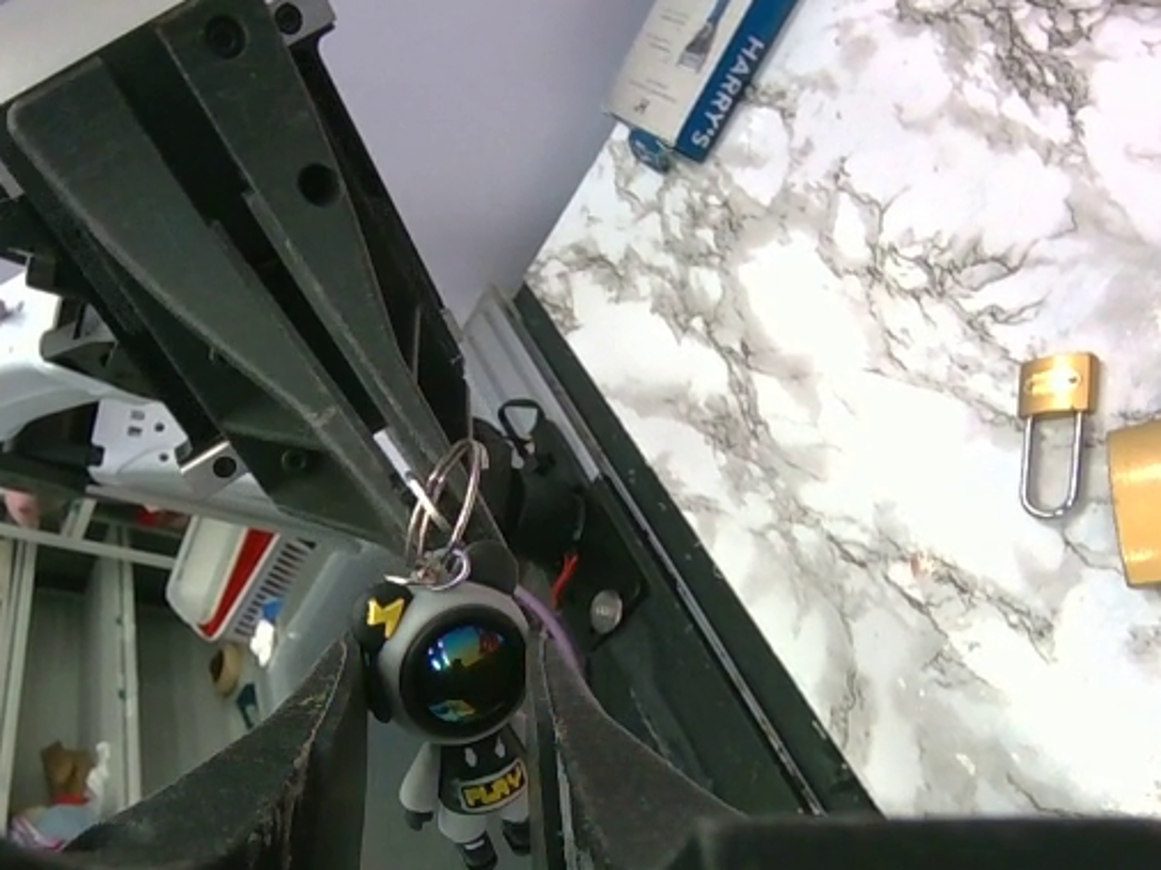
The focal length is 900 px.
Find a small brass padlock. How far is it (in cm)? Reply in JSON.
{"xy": [1058, 384], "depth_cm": 39.5}
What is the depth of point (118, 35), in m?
0.174
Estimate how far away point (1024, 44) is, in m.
0.453
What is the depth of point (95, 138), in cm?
17.0
